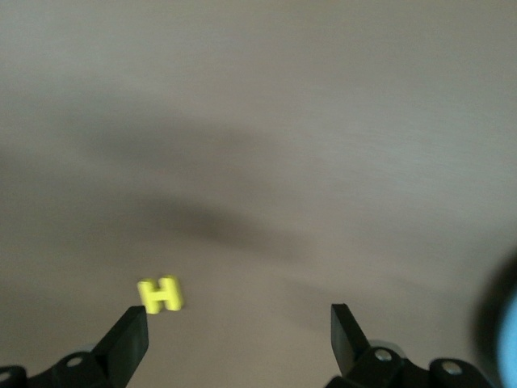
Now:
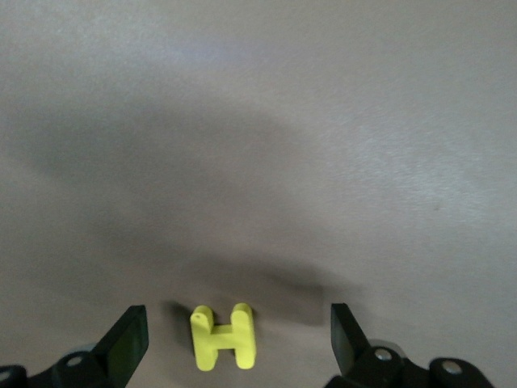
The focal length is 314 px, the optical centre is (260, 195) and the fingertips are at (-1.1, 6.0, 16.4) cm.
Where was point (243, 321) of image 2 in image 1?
[171, 284]
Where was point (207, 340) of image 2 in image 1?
[150, 296]
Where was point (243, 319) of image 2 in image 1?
[171, 283]
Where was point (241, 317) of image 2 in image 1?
[169, 282]
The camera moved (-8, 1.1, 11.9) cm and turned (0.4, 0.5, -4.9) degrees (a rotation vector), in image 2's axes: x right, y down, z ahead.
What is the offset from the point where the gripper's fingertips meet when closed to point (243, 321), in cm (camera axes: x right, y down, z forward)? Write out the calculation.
Match in image 1: (171, 284)
Lens distortion: small
With the camera's turn undone = (171, 284) rotated by (-0.4, -0.5, 4.9) degrees = (160, 279)
Disparity in x = 160 - 243 = -83 px
Pixels from centre = 160 - 260 = -100 px
Depth = (focal length * move right - pixels from centre * move ahead) / disparity = (314 * (-8) - (-100) * 11.9) / (-83) = (-2512 - (-1190)) / (-83) = -1322 / (-83) = 15.9 cm
Right of the camera = (x - centre x) * depth / focal length = (243 - 260) * 15.9 / 314 = -0.9 cm
Down from the camera = (y - centre y) * depth / focal length = (321 - 195) * 15.9 / 314 = 6.4 cm
Offset = (right, down, depth) - fingertips = (-0.9, 6.4, 15.9) - (-1.1, 6.0, 16.4) = (0.2, 0.4, -0.5) cm
Would the fingertips close on that exact spot? yes
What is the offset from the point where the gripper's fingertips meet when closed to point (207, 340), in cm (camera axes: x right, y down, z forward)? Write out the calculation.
Match in image 1: (150, 296)
Lens distortion: small
With the camera's turn undone = (150, 296) rotated by (-0.4, -0.5, 4.9) degrees = (138, 289)
Disparity in x = 138 - 207 = -69 px
Pixels from centre = 138 - 260 = -122 px
Depth = (focal length * move right - pixels from centre * move ahead) / disparity = (314 * (-8) - (-122) * 11.9) / (-69) = (-2512 - (-1451.8)) / (-69) = -1060.2 / (-69) = 15.4 cm
Right of the camera = (x - centre x) * depth / focal length = (207 - 260) * 15.4 / 314 = -2.6 cm
Down from the camera = (y - centre y) * depth / focal length = (340 - 195) * 15.4 / 314 = 7.1 cm
Offset = (right, down, depth) - fingertips = (-2.6, 7.1, 15.4) - (-1.1, 6.0, 16.4) = (-1.5, 1.1, -1.0) cm
Would the fingertips close on that exact spot? maybe
